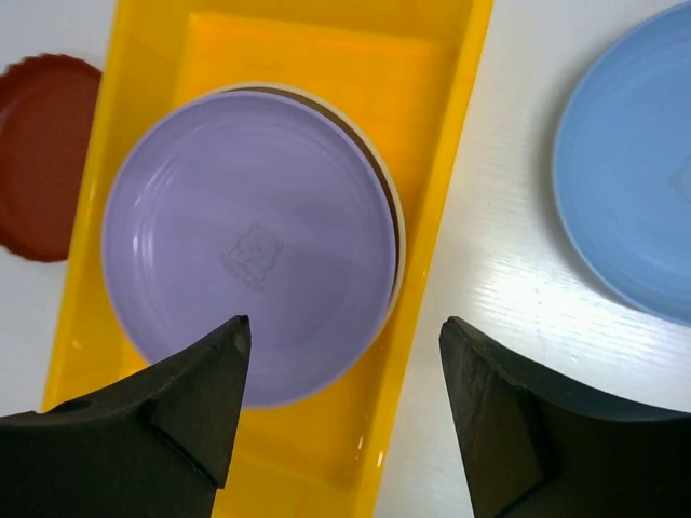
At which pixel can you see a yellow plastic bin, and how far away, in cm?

(424, 205), 26 centimetres

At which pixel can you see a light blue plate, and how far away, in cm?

(637, 182), 28 centimetres

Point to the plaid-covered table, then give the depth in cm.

I don't see the plaid-covered table anywhere in the frame.

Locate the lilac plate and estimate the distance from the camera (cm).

(252, 243), 27 centimetres

